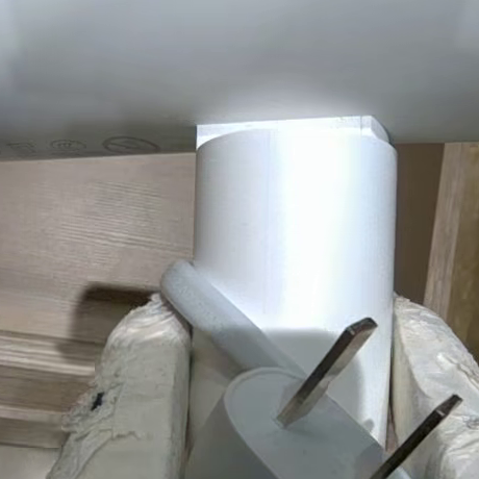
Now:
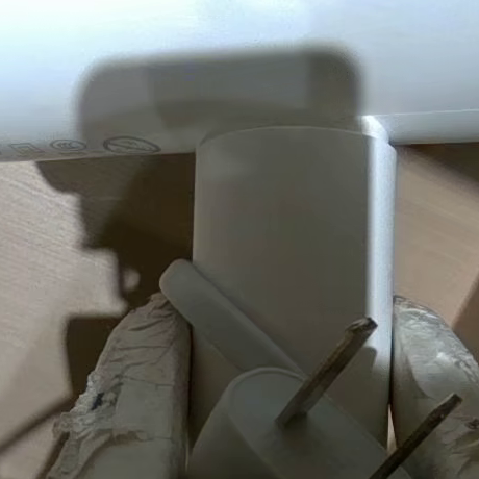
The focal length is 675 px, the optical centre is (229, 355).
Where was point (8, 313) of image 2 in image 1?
[140, 229]
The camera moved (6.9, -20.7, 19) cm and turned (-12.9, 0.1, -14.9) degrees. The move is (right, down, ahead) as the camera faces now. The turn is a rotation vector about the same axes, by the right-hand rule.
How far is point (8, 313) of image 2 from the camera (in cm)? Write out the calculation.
Match in image 1: (140, 229)
Lens distortion: small
Without the rotation = (140, 229) rotated by (12.9, -0.1, 14.9) degrees = (191, 43)
Parallax in y = 43 - 313 = -270 px
Pixels from centre = 43 - 355 = -312 px
Depth = (focal length * move down - pixels from centre * move ahead) / parallax = (675 * (-20.7) - (-312) * 19) / (-270) = (-13972.5 - (-5928)) / (-270) = -8044.5 / (-270) = 29.8 cm
